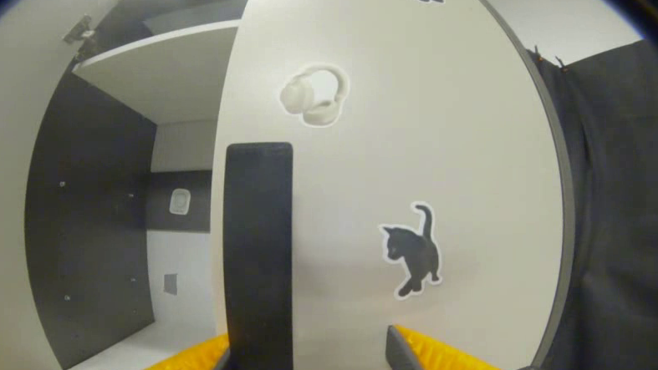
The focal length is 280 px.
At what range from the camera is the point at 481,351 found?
0.129 m

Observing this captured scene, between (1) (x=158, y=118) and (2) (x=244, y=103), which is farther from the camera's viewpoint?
(1) (x=158, y=118)

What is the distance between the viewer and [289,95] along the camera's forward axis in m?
0.152

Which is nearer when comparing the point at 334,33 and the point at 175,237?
the point at 334,33

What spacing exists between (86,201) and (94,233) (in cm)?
5.3

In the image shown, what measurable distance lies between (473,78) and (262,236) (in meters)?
0.192

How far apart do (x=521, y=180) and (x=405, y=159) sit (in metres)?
0.093

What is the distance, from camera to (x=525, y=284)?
0.460 feet

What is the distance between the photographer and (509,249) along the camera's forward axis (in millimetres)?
144

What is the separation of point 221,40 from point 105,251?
360 mm

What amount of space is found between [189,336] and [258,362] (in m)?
0.368

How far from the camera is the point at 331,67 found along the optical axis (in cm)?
15.8

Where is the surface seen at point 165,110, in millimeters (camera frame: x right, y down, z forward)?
(-278, -158, 386)

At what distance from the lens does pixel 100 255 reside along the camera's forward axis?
0.267 m

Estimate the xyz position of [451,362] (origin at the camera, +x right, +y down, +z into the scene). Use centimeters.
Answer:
(5.7, 8.5, 8.4)

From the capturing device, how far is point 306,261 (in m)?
0.134

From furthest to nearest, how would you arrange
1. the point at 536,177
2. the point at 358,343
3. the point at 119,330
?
the point at 119,330 → the point at 536,177 → the point at 358,343

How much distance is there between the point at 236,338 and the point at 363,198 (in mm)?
103

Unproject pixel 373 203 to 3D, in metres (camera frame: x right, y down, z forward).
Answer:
(0.024, 0.011, 0.143)

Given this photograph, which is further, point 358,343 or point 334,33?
point 334,33

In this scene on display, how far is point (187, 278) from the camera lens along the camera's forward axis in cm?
39.7

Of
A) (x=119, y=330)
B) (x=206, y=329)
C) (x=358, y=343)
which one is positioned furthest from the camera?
(x=206, y=329)

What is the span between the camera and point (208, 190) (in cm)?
42.7
